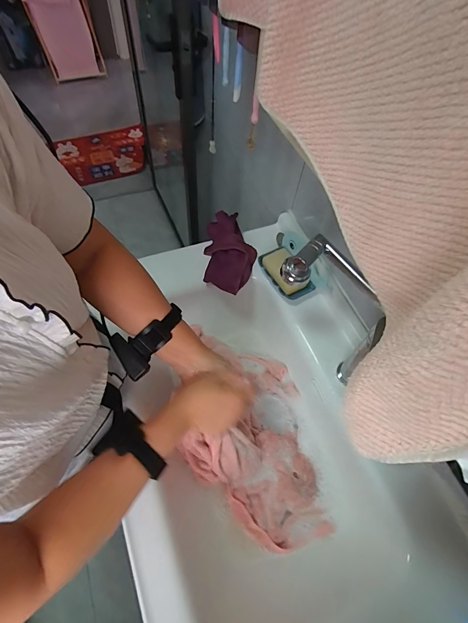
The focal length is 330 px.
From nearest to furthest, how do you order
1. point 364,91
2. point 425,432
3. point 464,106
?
point 464,106, point 425,432, point 364,91

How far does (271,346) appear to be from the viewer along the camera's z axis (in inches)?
29.35

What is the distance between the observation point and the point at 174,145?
1.816m

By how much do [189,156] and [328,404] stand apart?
2.995 feet

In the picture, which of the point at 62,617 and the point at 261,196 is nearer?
the point at 261,196

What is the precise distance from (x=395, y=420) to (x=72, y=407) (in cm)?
29.2

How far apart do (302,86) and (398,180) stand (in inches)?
6.25

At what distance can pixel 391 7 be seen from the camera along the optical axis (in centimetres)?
24.5

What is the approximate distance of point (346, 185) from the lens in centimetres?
34.1

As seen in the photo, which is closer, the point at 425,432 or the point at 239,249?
the point at 425,432

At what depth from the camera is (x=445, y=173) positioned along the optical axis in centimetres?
23.0

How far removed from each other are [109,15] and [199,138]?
6.249 ft

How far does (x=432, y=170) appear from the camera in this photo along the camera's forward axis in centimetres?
23.8

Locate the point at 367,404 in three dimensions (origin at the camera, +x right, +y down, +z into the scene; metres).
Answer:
(0.111, 0.077, 0.275)

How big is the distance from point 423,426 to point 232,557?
0.481 metres

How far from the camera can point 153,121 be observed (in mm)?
1784

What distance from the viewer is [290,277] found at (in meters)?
0.538

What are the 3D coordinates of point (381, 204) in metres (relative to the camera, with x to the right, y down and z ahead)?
(0.131, -0.095, 0.295)

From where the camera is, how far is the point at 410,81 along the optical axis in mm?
239

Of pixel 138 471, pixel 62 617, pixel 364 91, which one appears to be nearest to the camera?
pixel 364 91

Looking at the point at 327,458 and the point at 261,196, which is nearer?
the point at 327,458

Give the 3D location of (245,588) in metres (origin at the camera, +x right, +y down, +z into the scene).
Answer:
(0.017, 0.430, 0.516)

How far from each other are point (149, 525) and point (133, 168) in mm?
1906
